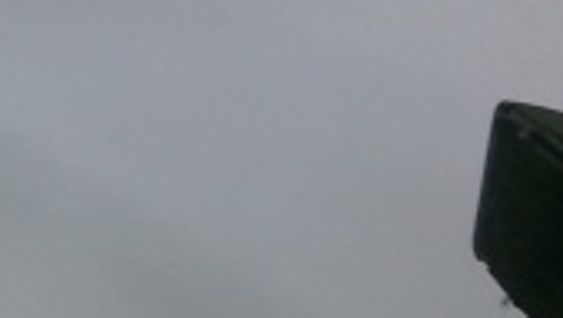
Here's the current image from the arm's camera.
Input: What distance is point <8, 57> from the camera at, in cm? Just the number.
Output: 27.5
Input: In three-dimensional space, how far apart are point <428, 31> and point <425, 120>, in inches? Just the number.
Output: 2.0
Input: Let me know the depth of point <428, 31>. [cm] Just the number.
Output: 29.3
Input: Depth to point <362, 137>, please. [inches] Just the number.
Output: 10.0
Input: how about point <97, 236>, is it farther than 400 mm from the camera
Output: No
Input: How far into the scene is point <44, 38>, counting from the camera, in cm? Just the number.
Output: 28.5
